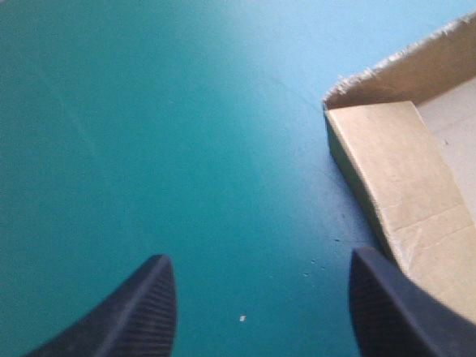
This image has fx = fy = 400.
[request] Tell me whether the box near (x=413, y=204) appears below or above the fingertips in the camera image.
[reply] In the camera image, the box near (x=413, y=204) is above the fingertips.
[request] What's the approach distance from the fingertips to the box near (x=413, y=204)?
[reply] Something like 15.5 cm.
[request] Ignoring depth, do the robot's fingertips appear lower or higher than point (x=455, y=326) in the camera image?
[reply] In the camera image, the robot's fingertips appear higher than point (x=455, y=326).
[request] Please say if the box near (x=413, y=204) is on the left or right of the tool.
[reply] Easy: right.
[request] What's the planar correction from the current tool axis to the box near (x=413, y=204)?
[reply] The gripper should go 11.0 cm to the right and 4.7 cm down.
